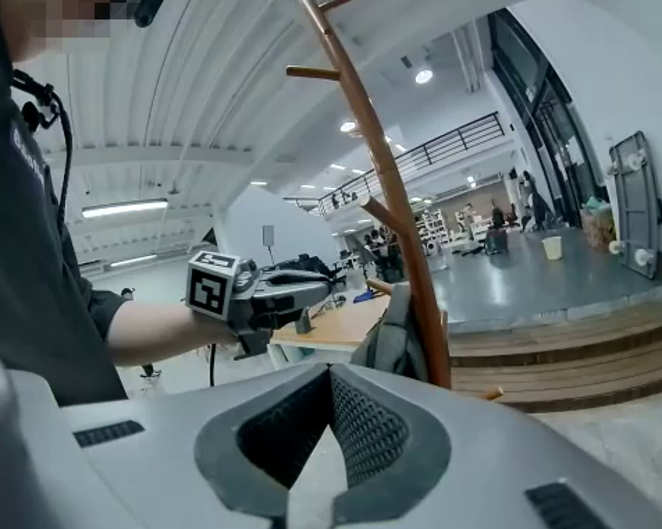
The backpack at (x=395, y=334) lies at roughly 28.3 centimetres from the camera.
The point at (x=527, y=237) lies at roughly 350.7 centimetres from the camera.
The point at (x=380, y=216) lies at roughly 24.8 centimetres from the camera.
